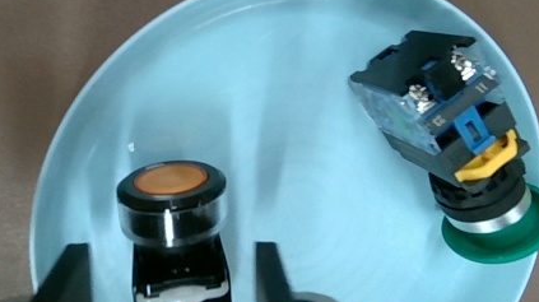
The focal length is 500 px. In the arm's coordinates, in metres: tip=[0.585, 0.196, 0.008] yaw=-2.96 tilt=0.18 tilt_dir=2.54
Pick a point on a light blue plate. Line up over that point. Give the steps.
Light blue plate: pixel (302, 190)
Where the gripper would land: (173, 267)
Error right in the picture ≈ 0.049 m
Error up in the picture ≈ 0.016 m
Picture right, in the arm's axes = (cos(yaw), sin(yaw)) = (cos(-2.96), sin(-2.96)) = (-0.984, -0.181)
Picture up, in the arm's axes = (-sin(yaw), cos(yaw)) = (0.181, -0.984)
Move = error right × picture right + error up × picture up = 0.049 × (-0.984, -0.181) + 0.016 × (0.181, -0.984) = (-0.045, -0.025) m
Target = tip + move = (0.585, 0.196) + (-0.045, -0.025) = (0.540, 0.171) m
Distance to move = √((-0.045)² + (-0.025)²) = 0.051 m
Already lined up (within 0.02 m)? 0.051 ≥ 0.02, so no
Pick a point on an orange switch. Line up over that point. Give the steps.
Orange switch: pixel (175, 209)
Where the gripper would land: (173, 267)
Error right in the picture ≈ 0.000 m
Error up in the picture ≈ 0.029 m
Picture right, in the arm's axes = (cos(yaw), sin(yaw)) = (cos(-2.96), sin(-2.96)) = (-0.984, -0.181)
Picture up, in the arm's axes = (-sin(yaw), cos(yaw)) = (0.181, -0.984)
Move = error right × picture right + error up × picture up = 0.000 × (-0.984, -0.181) + 0.029 × (0.181, -0.984) = (0.005, -0.029) m
Target = tip + move = (0.585, 0.196) + (0.005, -0.029) = (0.590, 0.167) m
Distance to move = √(0.005² + (-0.029)²) = 0.029 m
Already lined up (within 0.02 m)? 0.029 ≥ 0.02, so no
